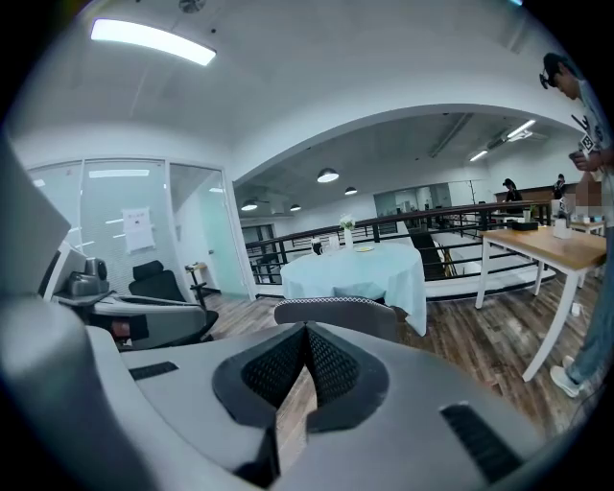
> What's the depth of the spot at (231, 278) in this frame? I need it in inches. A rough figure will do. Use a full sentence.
The distance from the camera to the spot at (231, 278) is 96 inches.
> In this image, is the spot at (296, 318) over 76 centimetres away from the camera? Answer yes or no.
no
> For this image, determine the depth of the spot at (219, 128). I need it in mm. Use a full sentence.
The spot at (219, 128) lies at roughly 1896 millimetres from the camera.
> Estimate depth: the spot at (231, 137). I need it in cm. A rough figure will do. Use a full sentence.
Relative to the camera, the spot at (231, 137) sits at a depth of 211 centimetres.
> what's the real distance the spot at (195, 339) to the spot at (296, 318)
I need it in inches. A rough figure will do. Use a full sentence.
distance from the spot at (195, 339) to the spot at (296, 318) is roughly 46 inches
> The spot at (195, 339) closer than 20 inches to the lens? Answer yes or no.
no
